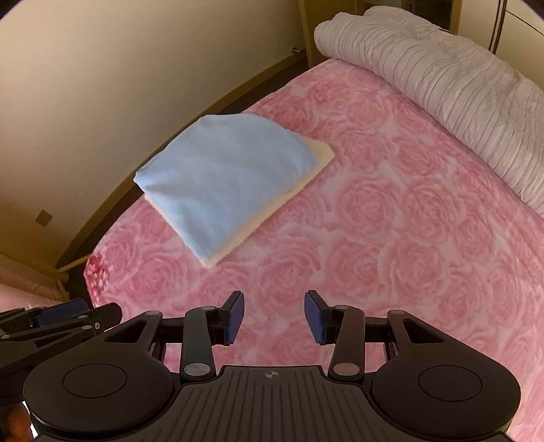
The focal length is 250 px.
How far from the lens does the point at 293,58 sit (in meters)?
1.45

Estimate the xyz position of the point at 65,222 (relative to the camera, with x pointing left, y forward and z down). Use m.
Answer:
(1.195, 1.125, -0.083)

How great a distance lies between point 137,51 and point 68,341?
1269 mm

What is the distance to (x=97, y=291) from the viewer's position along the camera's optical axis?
470 millimetres

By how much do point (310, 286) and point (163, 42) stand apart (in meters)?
1.26

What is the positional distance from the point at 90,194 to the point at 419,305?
60.80 inches

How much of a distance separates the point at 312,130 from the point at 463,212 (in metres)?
0.37

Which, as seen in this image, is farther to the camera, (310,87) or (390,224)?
(310,87)

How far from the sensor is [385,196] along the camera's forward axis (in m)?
0.44

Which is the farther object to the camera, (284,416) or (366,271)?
(366,271)

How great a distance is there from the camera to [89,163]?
105.0 cm

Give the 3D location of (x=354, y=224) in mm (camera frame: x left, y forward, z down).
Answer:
(-152, 439, -23)

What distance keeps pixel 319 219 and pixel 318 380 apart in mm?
413

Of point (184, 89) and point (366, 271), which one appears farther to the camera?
point (184, 89)

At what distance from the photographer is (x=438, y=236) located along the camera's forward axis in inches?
15.53

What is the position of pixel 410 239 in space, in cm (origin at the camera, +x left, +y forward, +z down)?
(-25.3, 40.6, 0.4)

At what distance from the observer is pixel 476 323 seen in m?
0.32

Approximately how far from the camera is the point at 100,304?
1.492 ft

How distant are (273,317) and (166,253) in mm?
244

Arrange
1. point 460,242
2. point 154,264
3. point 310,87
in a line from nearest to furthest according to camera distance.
point 460,242 → point 154,264 → point 310,87

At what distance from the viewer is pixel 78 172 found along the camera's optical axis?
1.02 metres

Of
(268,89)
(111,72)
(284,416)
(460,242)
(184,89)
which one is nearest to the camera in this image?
(284,416)

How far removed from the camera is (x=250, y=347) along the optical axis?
0.39 meters
